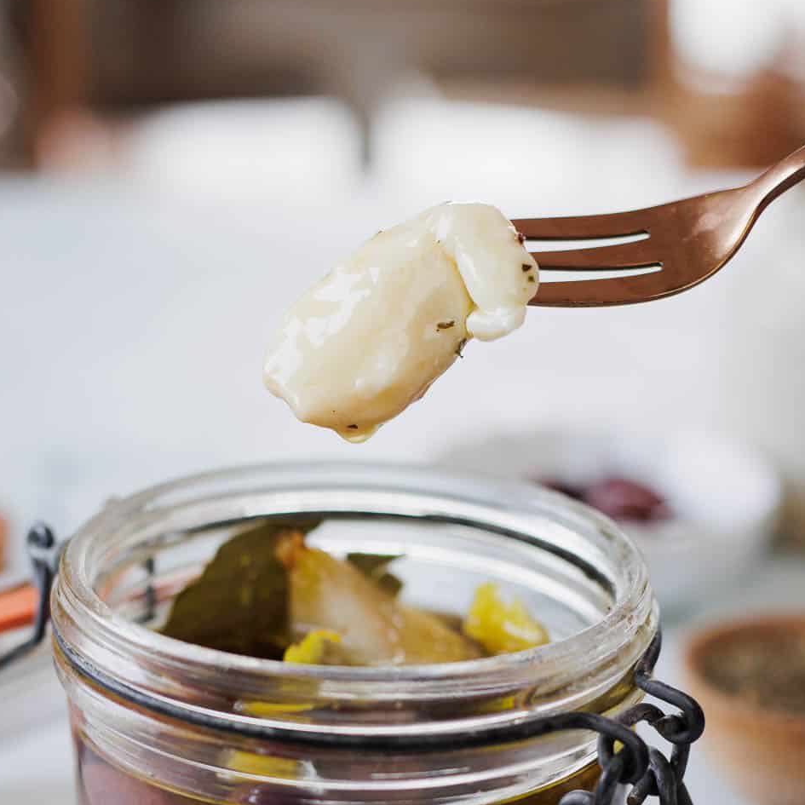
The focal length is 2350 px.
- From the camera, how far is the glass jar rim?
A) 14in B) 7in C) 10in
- A)
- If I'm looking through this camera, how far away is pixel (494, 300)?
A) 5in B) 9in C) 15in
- C)
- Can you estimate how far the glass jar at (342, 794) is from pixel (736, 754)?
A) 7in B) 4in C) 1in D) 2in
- A)
